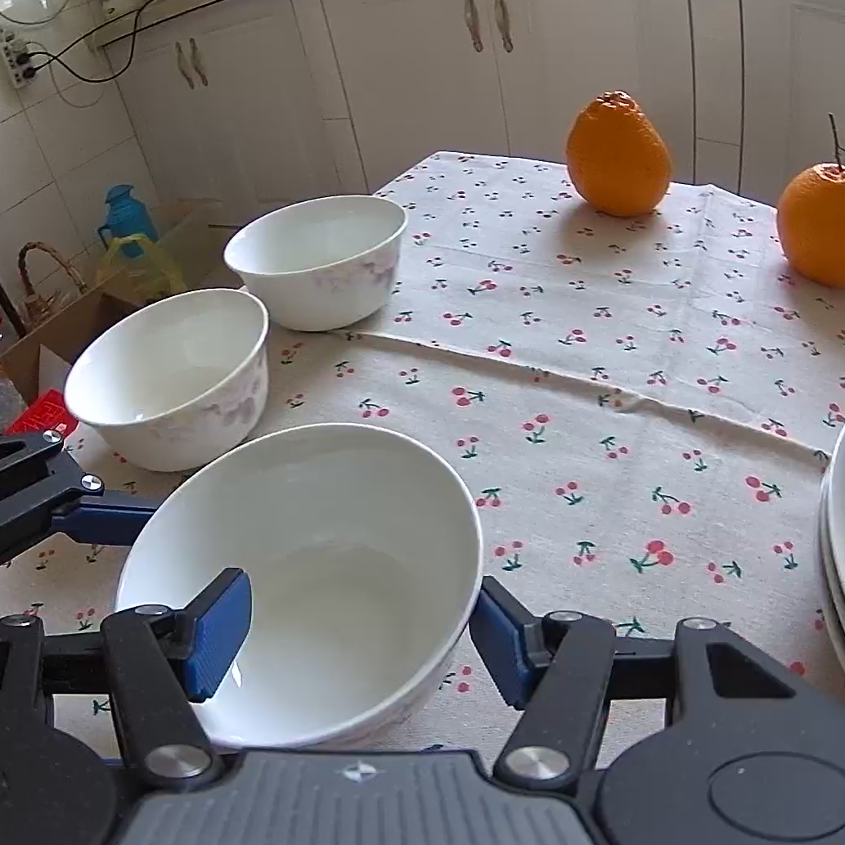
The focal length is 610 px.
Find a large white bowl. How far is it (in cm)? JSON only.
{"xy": [336, 239], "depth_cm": 39.1}
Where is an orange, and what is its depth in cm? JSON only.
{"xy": [618, 161], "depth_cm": 37.1}
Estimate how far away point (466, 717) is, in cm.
18.3
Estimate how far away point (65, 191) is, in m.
1.559
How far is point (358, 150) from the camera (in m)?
1.299
